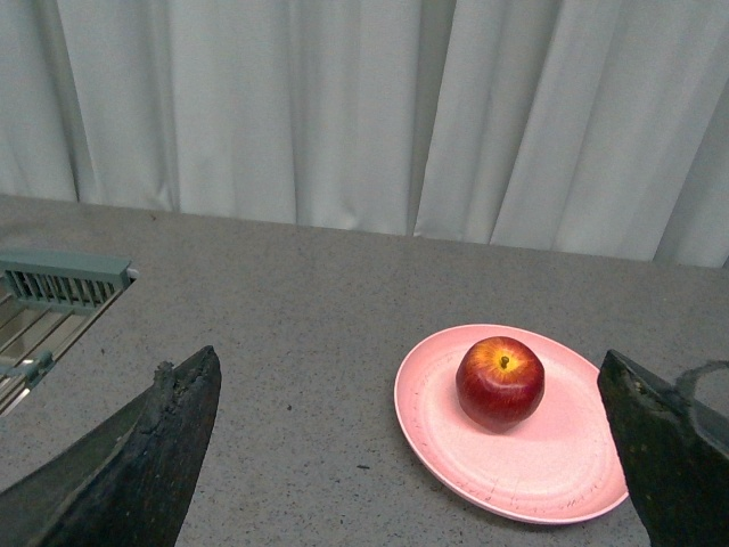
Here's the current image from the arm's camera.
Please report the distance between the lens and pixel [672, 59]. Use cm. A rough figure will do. 58 cm
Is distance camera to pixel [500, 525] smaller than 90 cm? yes
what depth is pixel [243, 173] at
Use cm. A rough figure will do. 74 cm
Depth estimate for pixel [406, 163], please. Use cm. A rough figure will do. 70 cm
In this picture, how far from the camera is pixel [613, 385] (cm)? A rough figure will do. 9 cm
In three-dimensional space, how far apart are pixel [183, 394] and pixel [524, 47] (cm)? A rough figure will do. 66 cm
